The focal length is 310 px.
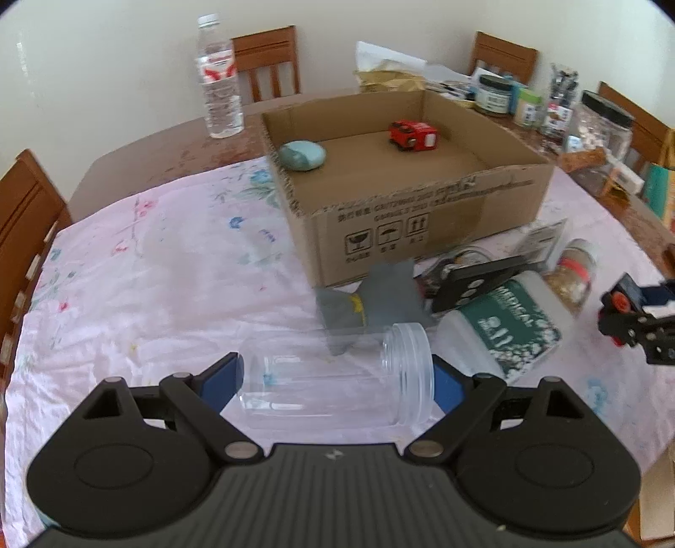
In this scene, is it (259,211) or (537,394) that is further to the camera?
(259,211)

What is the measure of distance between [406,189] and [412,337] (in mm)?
111

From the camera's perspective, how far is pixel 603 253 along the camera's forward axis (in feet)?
0.849

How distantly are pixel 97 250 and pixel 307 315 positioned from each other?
0.914ft

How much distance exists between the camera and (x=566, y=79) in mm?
359

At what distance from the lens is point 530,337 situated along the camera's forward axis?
0.537ft

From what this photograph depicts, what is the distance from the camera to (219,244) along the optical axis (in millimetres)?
287

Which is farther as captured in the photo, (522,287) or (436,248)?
(436,248)

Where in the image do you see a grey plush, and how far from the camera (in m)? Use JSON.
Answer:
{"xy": [371, 299], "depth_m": 0.194}

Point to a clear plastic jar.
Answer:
[338,379]

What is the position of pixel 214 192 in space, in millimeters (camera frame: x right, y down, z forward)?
(-142, -108, 346)

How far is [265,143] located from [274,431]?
24.9 centimetres

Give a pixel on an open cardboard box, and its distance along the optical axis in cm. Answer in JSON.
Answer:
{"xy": [422, 215], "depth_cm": 21.9}

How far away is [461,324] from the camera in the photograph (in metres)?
0.176

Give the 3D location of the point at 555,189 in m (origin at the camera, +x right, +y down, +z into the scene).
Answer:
(0.301, -0.128, 0.336)

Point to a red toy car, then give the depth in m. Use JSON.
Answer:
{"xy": [414, 135], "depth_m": 0.345}

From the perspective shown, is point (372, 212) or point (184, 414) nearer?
point (184, 414)

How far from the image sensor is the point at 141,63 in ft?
2.638

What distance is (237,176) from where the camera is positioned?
0.366 m

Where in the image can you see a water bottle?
[220, 101]

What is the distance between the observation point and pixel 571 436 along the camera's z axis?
5.2 cm

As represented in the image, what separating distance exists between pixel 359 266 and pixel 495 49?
4.887 feet
